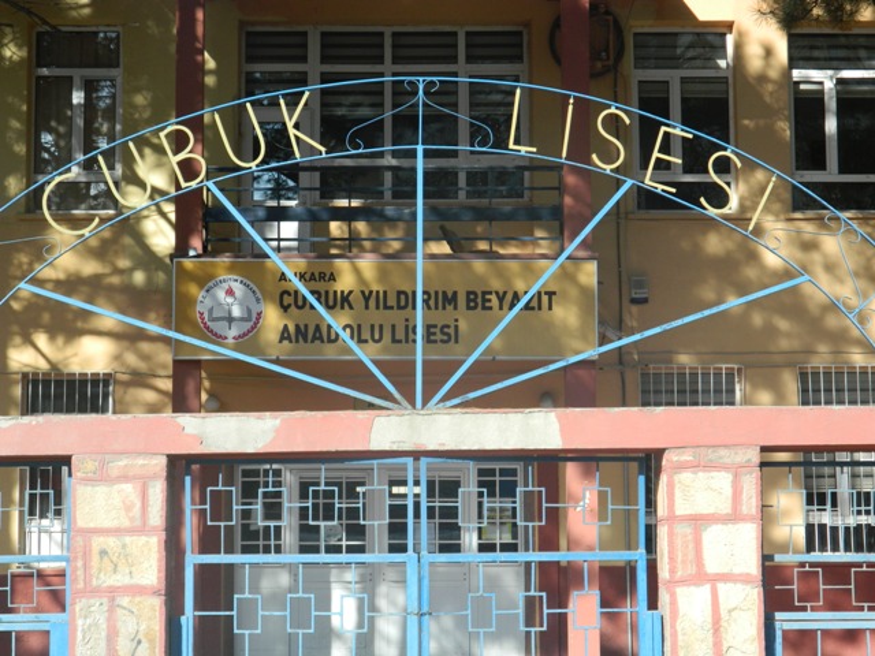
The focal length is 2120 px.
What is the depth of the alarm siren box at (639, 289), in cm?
2242.5
